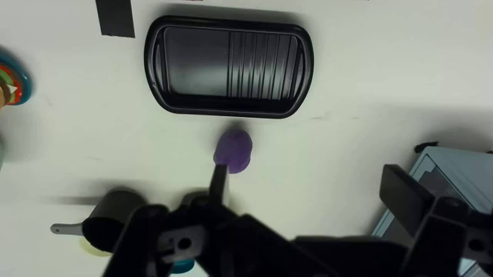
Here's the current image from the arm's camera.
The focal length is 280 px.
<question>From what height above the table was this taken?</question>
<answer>around 17.5 inches</answer>
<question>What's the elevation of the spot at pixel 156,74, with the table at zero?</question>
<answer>around 0.8 inches</answer>
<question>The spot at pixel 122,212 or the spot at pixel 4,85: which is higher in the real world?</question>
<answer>the spot at pixel 122,212</answer>
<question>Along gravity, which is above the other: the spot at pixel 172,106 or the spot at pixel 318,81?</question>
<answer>the spot at pixel 172,106</answer>
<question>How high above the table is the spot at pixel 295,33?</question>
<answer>around 0.8 inches</answer>
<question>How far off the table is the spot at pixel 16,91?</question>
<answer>around 1.0 inches</answer>
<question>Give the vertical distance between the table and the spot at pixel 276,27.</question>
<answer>around 0.7 inches</answer>
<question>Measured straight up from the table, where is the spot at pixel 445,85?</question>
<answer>around 0.0 inches</answer>
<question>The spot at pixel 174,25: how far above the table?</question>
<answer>around 0.8 inches</answer>
